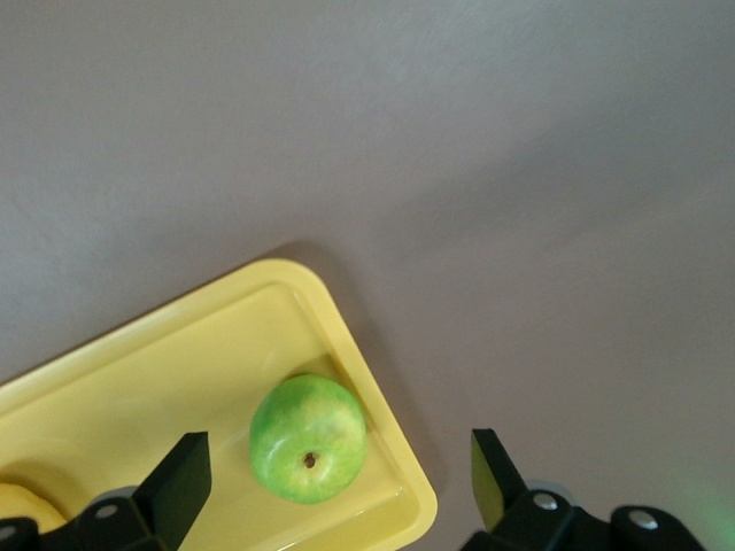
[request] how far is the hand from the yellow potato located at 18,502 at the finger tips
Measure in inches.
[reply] 11.4 in
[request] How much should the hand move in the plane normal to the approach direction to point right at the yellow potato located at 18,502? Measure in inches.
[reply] Left by 9.1 in, then down by 4.4 in
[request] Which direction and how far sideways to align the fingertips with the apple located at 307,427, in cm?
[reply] Left by 2.7 cm
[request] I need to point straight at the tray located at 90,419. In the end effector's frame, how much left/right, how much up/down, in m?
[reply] Left by 0.190 m, then down by 0.061 m
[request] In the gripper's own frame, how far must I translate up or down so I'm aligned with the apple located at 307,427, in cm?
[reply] Down by 4.7 cm
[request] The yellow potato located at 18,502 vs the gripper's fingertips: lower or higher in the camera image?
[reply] Lower
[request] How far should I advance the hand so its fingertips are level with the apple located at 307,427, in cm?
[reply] 10.8 cm
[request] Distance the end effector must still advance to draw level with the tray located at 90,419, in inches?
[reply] 5.9 in
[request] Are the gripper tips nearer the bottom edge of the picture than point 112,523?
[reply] No
